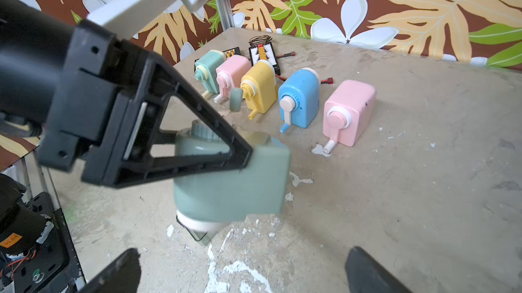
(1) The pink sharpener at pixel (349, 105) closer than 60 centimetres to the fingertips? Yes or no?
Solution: yes
